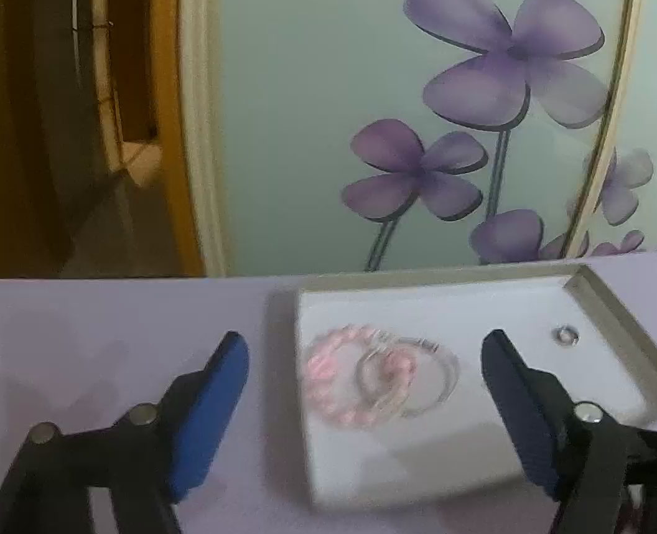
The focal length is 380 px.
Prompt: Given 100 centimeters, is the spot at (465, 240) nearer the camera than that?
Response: yes

